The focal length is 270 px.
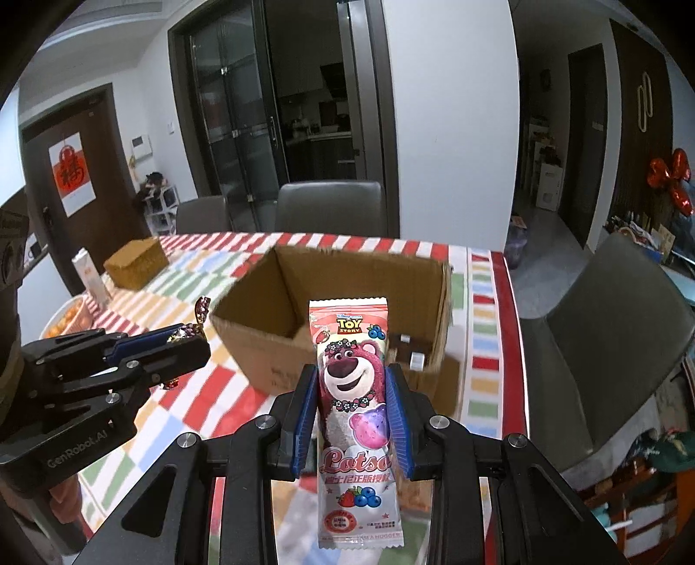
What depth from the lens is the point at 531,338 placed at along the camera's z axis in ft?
2.067

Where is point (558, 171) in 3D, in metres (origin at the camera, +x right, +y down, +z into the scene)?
(2.404, -1.488, 2.144)

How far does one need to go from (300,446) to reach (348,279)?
276mm

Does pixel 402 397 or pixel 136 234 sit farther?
pixel 136 234

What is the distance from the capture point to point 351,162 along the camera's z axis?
10.087ft

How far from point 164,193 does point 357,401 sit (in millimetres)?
2367

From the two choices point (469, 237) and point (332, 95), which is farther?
point (332, 95)

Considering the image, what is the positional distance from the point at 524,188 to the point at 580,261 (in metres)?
1.737

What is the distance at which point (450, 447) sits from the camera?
65mm

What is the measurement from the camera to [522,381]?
302 mm

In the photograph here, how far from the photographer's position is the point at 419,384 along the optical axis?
0.621 ft

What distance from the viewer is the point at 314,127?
3211 mm

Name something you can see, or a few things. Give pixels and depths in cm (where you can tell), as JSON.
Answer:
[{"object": "cardboard box", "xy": [256, 343], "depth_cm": 23.8}, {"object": "pink bear snack packet", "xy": [354, 391], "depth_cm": 10.9}, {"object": "gold box", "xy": [137, 263], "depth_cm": 59.2}, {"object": "carton", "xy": [89, 276]}, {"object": "candy", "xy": [201, 309], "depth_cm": 13.6}]

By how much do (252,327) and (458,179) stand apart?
119.7 cm

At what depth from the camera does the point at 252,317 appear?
1.059ft

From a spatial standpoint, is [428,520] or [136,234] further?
[136,234]

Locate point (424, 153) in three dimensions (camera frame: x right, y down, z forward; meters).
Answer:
(0.346, -0.691, 1.105)

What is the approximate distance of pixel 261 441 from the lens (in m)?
0.067
